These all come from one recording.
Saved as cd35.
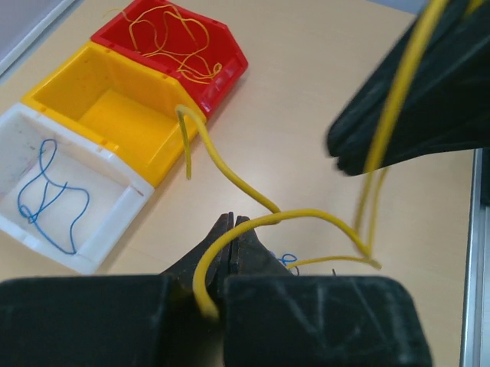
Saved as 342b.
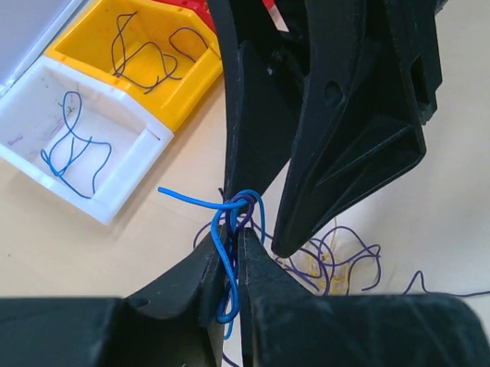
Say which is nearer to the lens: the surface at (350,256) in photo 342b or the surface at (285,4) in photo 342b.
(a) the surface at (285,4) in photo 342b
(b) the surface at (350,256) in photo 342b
a

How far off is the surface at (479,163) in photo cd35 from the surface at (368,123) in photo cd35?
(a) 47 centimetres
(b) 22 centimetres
a

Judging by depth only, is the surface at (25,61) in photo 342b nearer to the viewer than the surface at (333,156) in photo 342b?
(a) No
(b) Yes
a

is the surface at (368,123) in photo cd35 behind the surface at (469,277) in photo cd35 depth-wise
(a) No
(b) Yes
a

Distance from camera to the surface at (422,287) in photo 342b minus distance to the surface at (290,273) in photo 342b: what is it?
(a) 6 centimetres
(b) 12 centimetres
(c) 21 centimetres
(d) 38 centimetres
c

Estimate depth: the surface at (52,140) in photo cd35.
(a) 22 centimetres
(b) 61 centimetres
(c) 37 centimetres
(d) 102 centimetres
c

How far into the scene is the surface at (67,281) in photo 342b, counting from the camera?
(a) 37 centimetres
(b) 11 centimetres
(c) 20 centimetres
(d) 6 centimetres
a

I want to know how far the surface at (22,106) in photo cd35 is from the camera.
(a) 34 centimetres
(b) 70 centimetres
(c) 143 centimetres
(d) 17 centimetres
a

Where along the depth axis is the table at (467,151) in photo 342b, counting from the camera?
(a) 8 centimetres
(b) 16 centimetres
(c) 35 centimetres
c

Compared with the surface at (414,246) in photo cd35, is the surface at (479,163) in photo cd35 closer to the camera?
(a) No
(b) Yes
a

